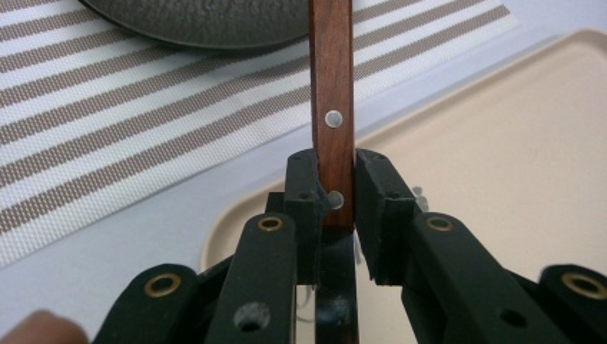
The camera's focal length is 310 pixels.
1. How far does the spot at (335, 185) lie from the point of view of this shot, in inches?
4 in
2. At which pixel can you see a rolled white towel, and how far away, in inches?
No rolled white towel visible
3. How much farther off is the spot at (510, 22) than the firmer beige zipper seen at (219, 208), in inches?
Not in view
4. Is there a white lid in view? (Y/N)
N
